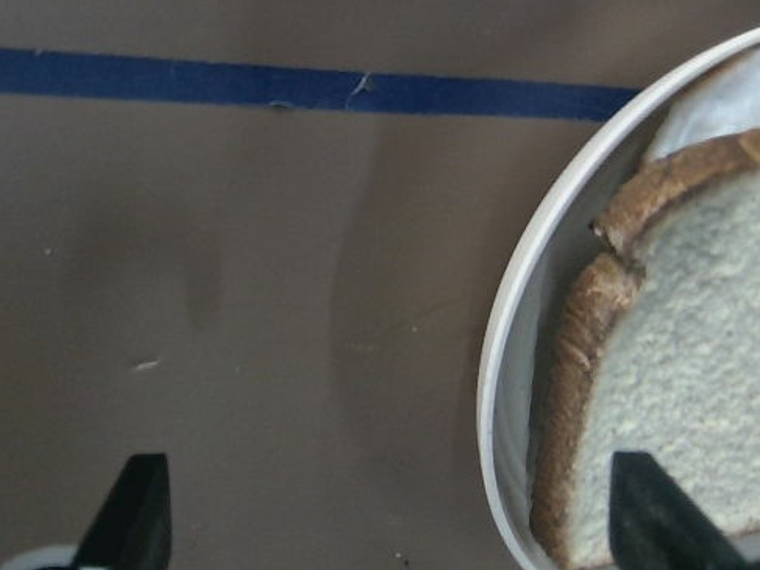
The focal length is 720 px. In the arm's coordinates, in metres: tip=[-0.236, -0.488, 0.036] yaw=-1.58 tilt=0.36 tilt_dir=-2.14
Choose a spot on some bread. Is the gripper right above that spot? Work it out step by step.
Bread: pixel (688, 345)
Going straight down, the gripper lands at: (322, 372)
Error right in the image ≈ 0.090 m
Error up in the image ≈ 0.010 m
Image right, in the arm's axes = (cos(yaw), sin(yaw)) = (cos(-1.58), sin(-1.58)) = (-0.009, -1.000)
Image up, in the arm's axes = (-sin(yaw), cos(yaw)) = (1.000, -0.009)
Move = error right × image right + error up × image up = 0.090 × (-0.009, -1.000) + 0.010 × (1.000, -0.009) = (0.009, -0.090) m
Target = tip + move = (-0.236, -0.488) + (0.009, -0.090) = (-0.227, -0.578) m
Distance to move = √(0.009² + (-0.090)²) = 0.090 m
Lined up (within 0.02 m)? 0.090 ≥ 0.02, so no
